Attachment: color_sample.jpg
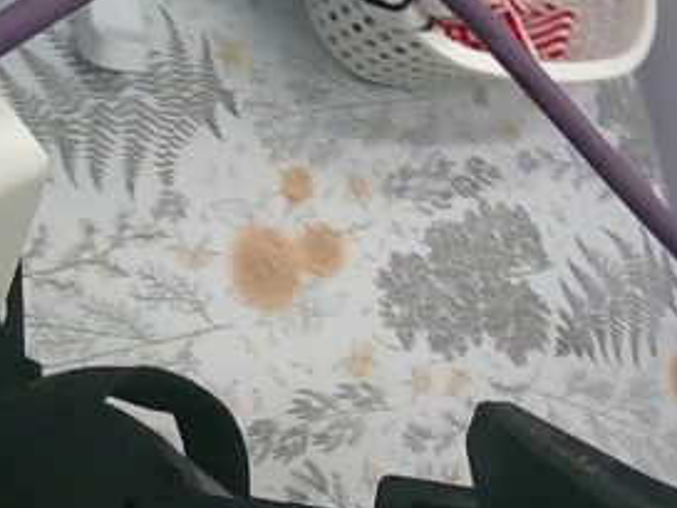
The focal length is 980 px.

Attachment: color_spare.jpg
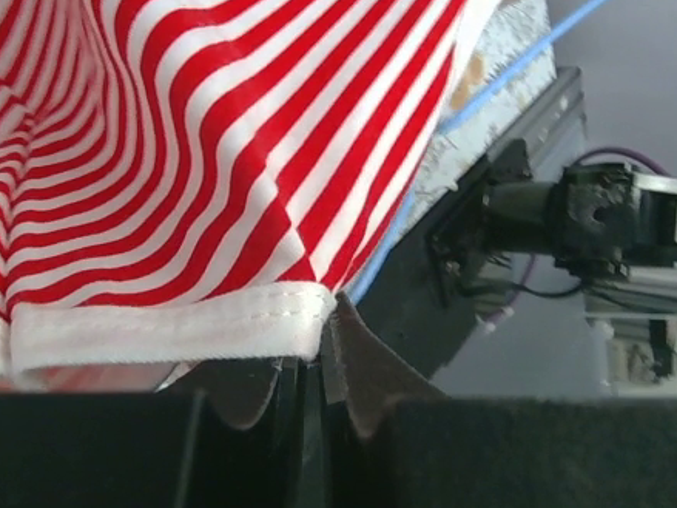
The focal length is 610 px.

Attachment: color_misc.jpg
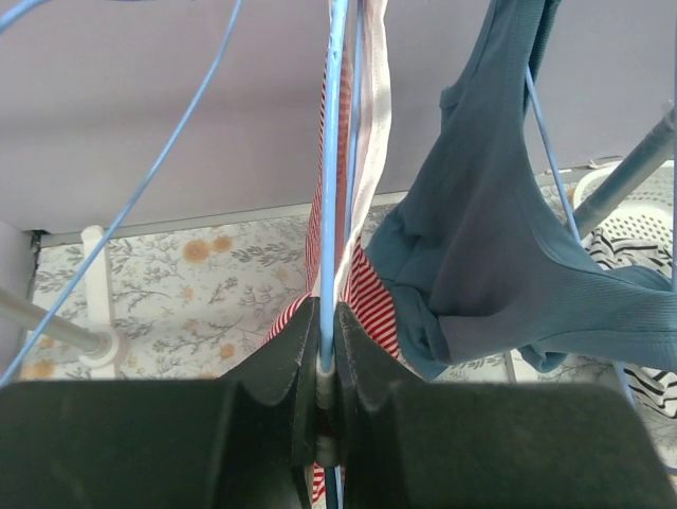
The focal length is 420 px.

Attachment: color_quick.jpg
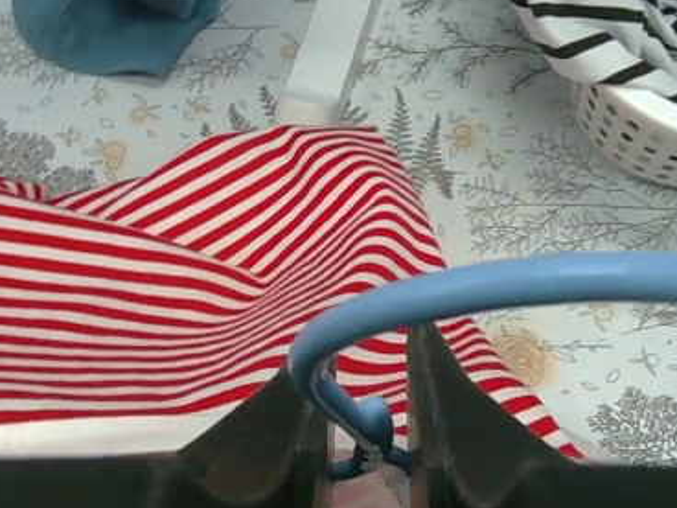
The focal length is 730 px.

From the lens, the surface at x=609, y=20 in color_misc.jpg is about 450 millimetres away.
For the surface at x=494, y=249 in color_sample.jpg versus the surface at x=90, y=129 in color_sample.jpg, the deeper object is the surface at x=494, y=249 in color_sample.jpg.
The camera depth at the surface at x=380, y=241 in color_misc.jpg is 615 millimetres.
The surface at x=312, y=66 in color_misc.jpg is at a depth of 450 millimetres.
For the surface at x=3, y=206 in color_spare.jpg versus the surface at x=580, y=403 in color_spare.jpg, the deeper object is the surface at x=3, y=206 in color_spare.jpg.
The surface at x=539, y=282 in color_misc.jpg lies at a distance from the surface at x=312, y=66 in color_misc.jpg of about 323 millimetres.
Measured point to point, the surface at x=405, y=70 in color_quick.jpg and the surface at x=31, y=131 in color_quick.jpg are 202 millimetres apart.
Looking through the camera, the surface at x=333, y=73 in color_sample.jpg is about 584 millimetres away.
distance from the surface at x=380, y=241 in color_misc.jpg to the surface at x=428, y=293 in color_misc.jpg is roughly 118 millimetres
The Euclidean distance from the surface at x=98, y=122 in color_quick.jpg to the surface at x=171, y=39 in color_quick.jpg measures 60 millimetres.
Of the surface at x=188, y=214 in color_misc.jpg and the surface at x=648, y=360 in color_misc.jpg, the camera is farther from the surface at x=188, y=214 in color_misc.jpg.
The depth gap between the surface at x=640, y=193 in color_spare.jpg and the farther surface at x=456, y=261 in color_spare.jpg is 67 millimetres.
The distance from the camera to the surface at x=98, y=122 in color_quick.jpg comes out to 391 millimetres.
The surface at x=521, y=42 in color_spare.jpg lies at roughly 587 millimetres from the camera.
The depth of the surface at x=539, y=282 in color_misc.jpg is 289 millimetres.
